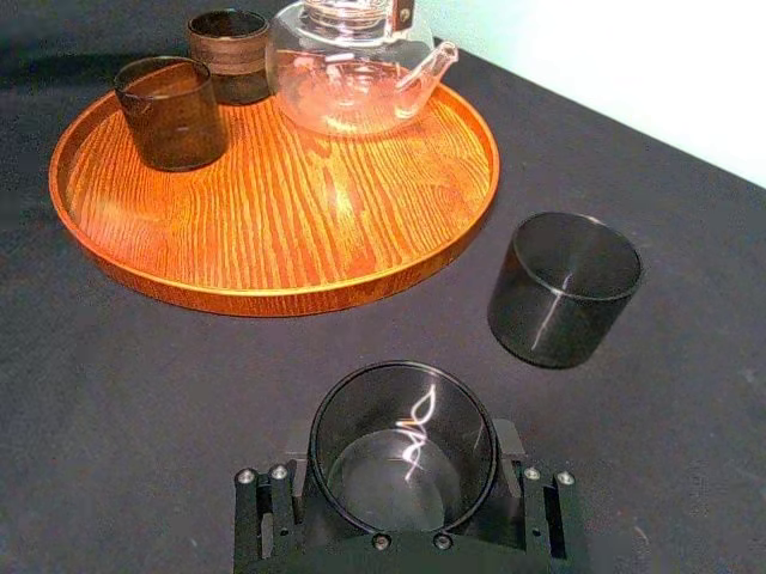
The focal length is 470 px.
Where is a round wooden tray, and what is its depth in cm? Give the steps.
Position in the image: (299, 203)
Edge pixels: (54, 207), (493, 199)
Span in the image = sqrt((493 - 54)**2 + (207 - 199)**2) = 439 px
Actual span ~ 28.7 cm
Depth = focal length * actual span / span in the image = 470 * 28.7 / 439 = 30.7 cm
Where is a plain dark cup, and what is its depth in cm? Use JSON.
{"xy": [171, 110], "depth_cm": 31.5}
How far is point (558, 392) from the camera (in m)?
0.25
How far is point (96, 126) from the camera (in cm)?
38.4
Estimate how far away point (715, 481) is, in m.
0.22
